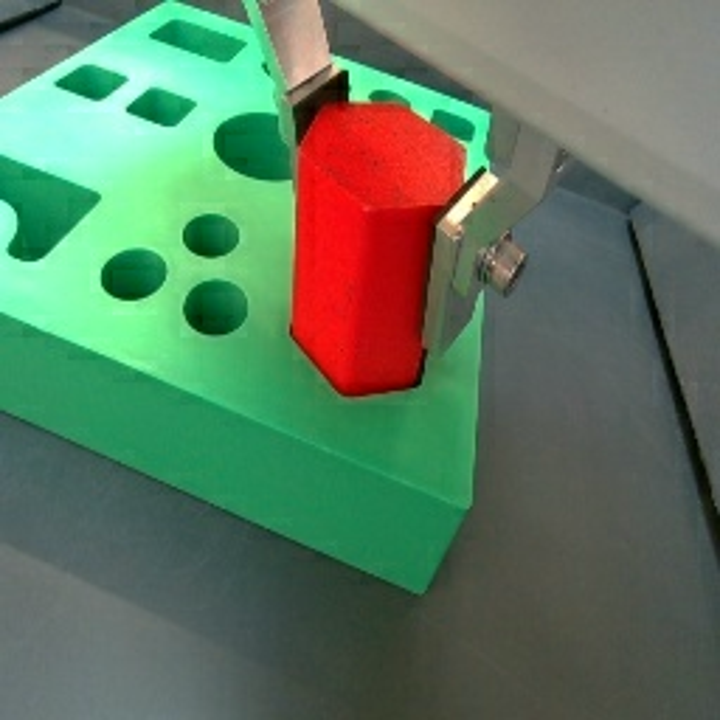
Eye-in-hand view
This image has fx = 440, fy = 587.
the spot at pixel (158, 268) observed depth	164 millimetres
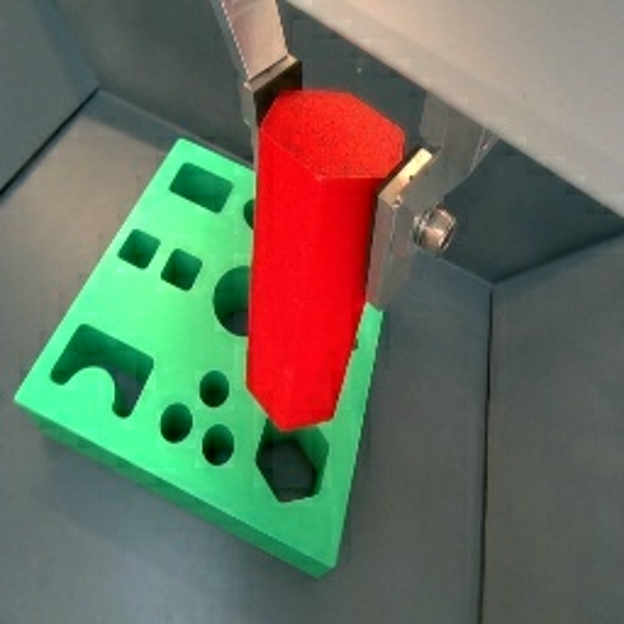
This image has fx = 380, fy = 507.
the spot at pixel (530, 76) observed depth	63 millimetres
